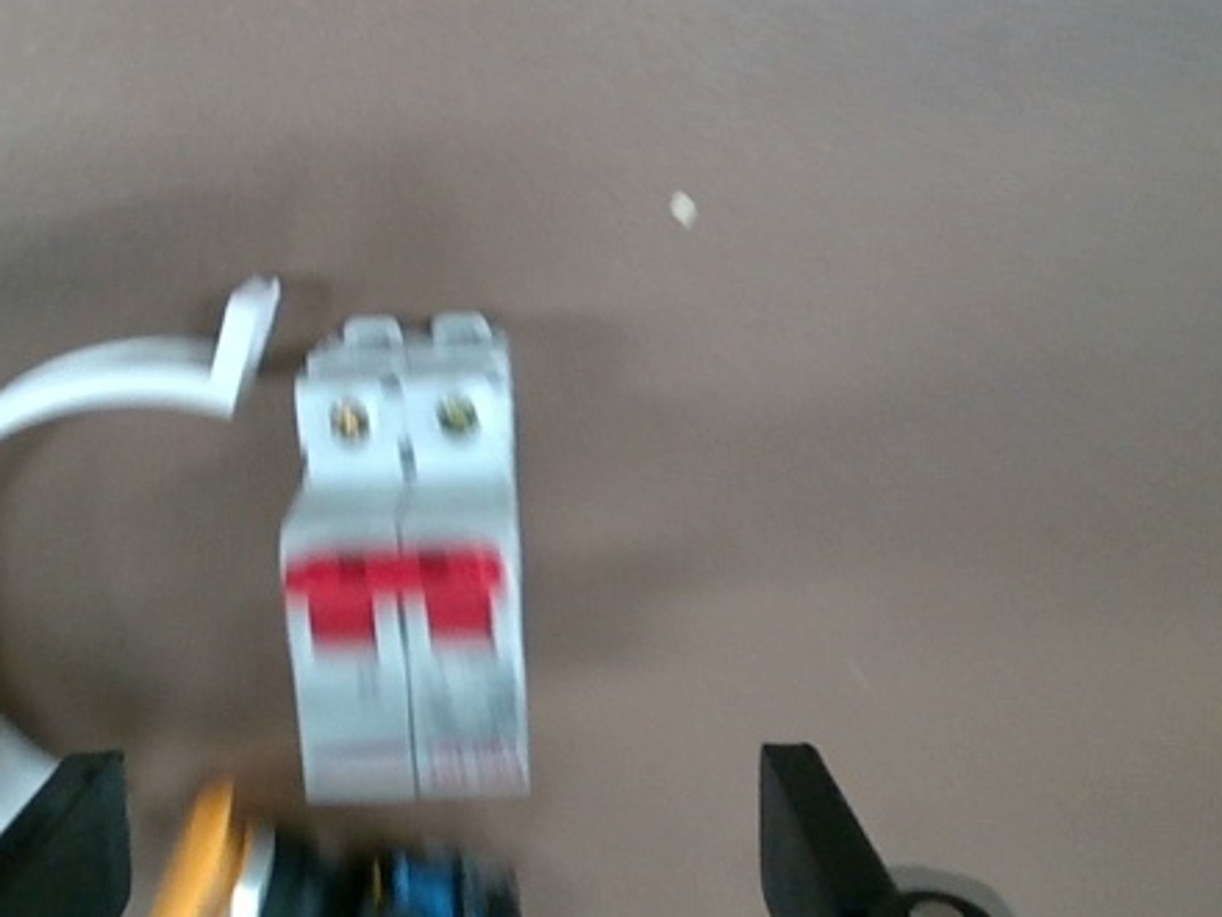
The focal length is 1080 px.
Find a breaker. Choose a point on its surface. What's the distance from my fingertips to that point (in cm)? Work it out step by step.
Where the fingertips would meet: pixel (444, 768), depth ≈ 16.4 cm
Breaker: pixel (401, 537), depth ≈ 15.9 cm
Forward = object depth - fingertip depth = 15.9 - 16.4 = -0.5 cm
Right of the fingertips ≈ -0.6 cm
Down from the fingertips ≈ -3.6 cm
Total distance = √(forward² + right² + down²) = √((-0.5)² + (-0.6)² + (-3.6)²) = 3.7 cm
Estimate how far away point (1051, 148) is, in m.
0.21
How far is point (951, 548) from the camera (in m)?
0.23
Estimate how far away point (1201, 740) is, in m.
0.25
